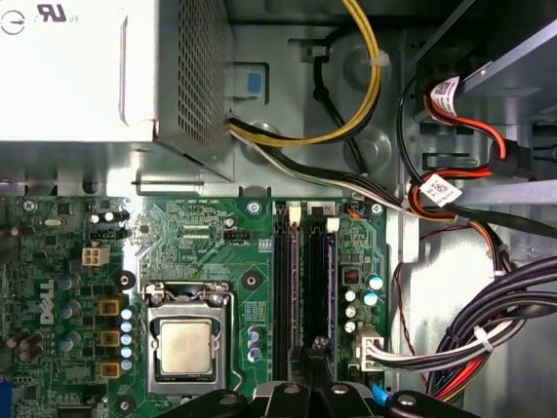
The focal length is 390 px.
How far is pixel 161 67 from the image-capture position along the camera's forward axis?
90 millimetres

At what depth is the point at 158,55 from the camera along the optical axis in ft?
0.291

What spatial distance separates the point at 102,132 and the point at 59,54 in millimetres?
20

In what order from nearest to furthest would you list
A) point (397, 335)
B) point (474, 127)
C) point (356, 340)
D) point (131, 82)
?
point (131, 82) → point (474, 127) → point (356, 340) → point (397, 335)

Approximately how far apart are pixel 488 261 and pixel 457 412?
175 millimetres

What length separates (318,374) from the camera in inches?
5.01

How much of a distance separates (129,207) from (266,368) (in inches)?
4.96

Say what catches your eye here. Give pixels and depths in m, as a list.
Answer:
- CPU (188,347): 0.224 m
- power supply (71,59): 0.088 m

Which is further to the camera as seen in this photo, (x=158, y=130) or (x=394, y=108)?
(x=394, y=108)

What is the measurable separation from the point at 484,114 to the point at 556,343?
161 millimetres

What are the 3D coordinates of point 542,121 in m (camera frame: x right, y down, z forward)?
(0.157, -0.052, 0.225)

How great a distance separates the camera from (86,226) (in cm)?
22.9

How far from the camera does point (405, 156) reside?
0.561 feet

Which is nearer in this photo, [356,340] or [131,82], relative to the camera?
[131,82]

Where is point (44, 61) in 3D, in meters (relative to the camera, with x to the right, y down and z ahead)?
(-0.053, -0.033, 0.088)

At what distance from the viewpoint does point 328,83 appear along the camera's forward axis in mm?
241

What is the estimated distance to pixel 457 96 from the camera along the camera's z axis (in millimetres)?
174

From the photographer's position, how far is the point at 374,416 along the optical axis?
0.094 metres
